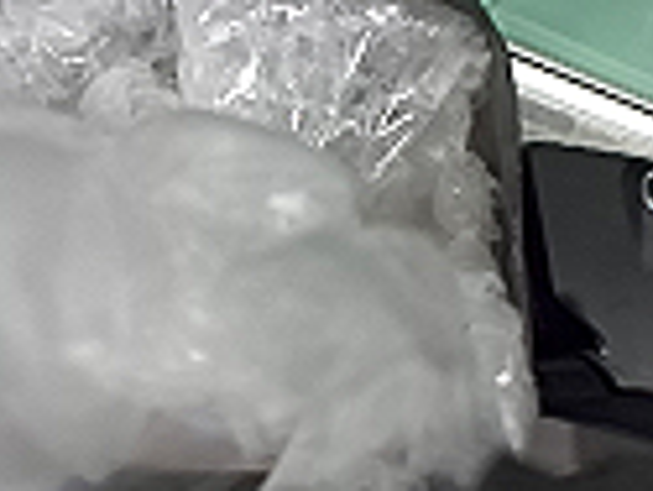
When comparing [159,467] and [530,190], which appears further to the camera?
[530,190]

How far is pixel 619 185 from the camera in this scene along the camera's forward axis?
57.4 centimetres

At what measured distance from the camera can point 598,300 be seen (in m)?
0.530

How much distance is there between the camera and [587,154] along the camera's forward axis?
57.8 cm

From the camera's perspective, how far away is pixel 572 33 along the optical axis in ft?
2.673

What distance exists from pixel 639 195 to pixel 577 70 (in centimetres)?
41.3

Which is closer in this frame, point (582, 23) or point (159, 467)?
point (159, 467)

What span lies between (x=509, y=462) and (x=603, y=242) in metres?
0.514

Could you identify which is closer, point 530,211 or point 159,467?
point 159,467

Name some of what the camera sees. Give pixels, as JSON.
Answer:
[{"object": "pale translucent trash bag", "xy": [211, 289]}]

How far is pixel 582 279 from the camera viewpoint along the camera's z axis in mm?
530

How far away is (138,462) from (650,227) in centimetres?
63.7

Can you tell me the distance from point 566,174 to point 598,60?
0.453 meters

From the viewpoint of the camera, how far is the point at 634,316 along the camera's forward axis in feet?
1.767

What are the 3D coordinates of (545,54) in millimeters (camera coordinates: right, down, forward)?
(408, -355, 860)

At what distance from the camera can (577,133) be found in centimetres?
89.0

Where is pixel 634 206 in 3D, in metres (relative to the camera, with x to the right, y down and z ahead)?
(0.385, -0.049, 0.572)

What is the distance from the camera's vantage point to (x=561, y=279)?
0.522 meters
